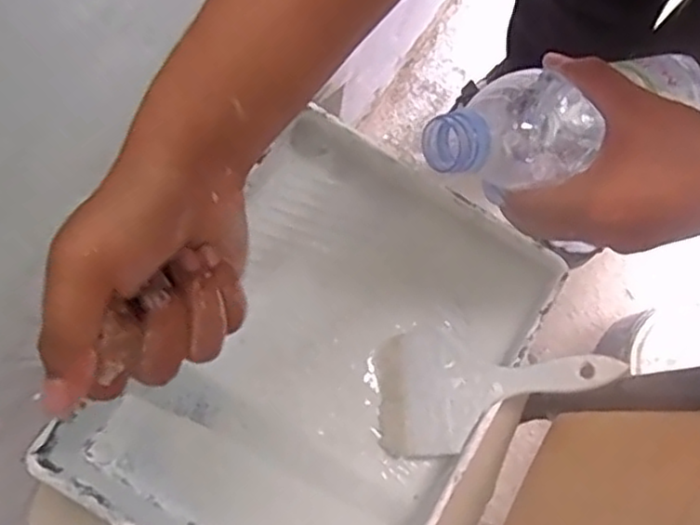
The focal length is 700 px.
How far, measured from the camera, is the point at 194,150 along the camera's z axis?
1.066 feet

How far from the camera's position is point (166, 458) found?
0.61m

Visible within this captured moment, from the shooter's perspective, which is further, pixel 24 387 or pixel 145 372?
pixel 24 387

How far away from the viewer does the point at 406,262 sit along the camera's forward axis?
614 mm

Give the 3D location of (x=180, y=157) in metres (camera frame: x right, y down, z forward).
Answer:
(-0.075, -0.047, 0.321)

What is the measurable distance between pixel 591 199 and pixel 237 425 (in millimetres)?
383

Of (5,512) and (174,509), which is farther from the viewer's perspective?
(5,512)

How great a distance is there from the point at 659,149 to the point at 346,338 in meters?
0.33

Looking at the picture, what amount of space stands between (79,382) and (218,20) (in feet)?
0.56

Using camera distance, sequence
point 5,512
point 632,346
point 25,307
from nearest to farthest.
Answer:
point 25,307 < point 5,512 < point 632,346

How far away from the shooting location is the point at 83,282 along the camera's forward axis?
11.64 inches

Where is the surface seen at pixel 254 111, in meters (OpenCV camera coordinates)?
(-0.045, -0.073, 0.341)

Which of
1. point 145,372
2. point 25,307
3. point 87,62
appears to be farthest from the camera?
point 25,307

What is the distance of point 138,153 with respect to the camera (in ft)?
1.04

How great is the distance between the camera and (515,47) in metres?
1.08

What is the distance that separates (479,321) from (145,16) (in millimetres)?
346

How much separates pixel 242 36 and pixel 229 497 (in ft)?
1.35

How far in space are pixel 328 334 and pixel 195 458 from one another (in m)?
0.15

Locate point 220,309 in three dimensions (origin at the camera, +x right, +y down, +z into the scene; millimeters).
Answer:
(-59, 22, 337)

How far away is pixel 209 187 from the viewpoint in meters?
0.33

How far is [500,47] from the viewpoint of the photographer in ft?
3.79

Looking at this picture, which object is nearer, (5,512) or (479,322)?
(479,322)

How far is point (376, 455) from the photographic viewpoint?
0.58m
